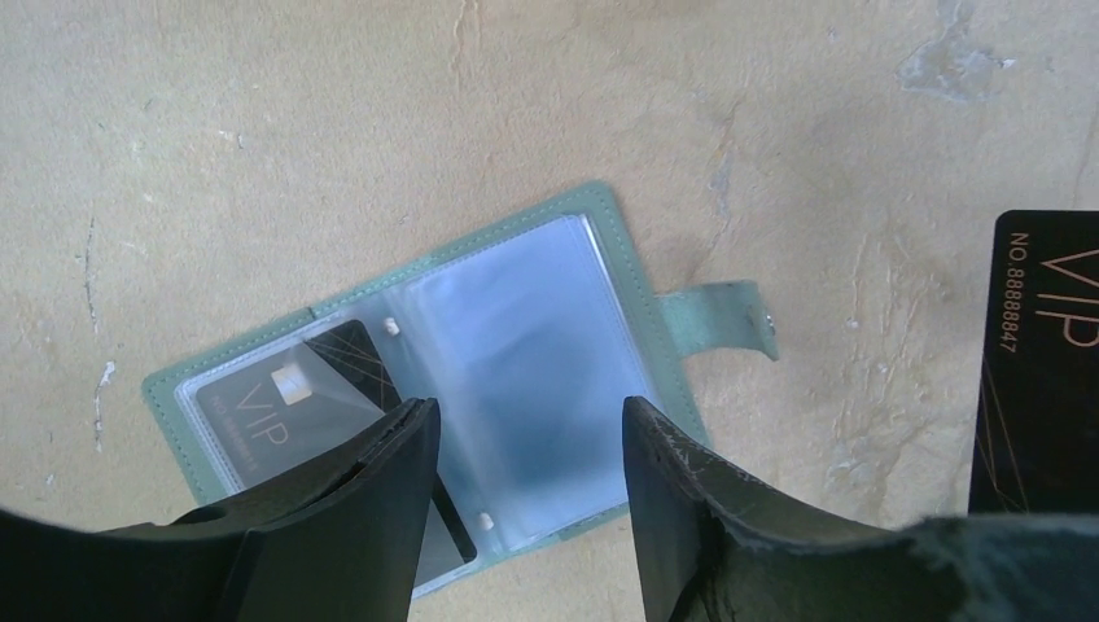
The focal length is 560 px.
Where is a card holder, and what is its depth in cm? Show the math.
Location: (516, 327)
Edges: (416, 261), (541, 545)
Size in pixels = √((541 - 416)² + (545 - 261)²) = 310 px
Actual size ≈ 9.9 cm
Depth = focal length · actual size / size in pixels = 560 · 9.9 / 310 = 17.9 cm
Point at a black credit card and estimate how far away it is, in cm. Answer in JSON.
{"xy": [1036, 447], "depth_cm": 11.1}
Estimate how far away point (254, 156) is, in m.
0.17
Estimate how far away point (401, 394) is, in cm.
17.0
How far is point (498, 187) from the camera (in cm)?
17.5
